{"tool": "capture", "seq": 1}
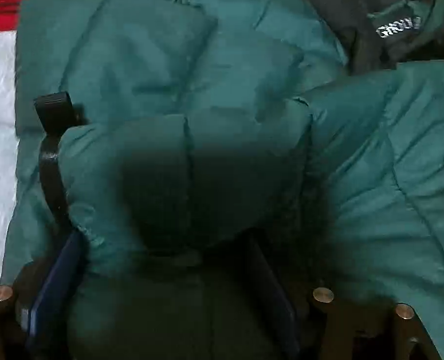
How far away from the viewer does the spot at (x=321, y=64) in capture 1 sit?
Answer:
About 14.6 centimeters.
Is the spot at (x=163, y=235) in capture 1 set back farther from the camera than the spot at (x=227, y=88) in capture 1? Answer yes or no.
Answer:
No.
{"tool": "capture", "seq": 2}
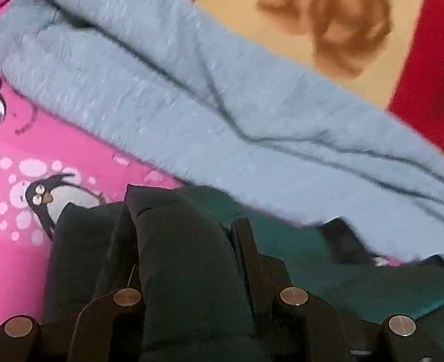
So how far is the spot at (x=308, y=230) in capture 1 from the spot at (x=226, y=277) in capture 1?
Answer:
About 4.2 centimeters.
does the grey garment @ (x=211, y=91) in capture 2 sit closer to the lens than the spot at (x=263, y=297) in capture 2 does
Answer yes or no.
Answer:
No.
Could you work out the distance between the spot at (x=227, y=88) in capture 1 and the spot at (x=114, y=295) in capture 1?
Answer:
About 9.2 centimeters.
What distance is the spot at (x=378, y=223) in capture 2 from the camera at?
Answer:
About 37.6 centimeters.
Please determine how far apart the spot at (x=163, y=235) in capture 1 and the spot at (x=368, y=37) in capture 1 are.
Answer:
About 16.7 centimeters.
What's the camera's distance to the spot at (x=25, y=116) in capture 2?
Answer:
About 23.6 centimeters.
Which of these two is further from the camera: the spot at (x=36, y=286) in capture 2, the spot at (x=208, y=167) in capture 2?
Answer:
The spot at (x=208, y=167) in capture 2.
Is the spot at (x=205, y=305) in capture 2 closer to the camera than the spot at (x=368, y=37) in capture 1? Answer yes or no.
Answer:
Yes.
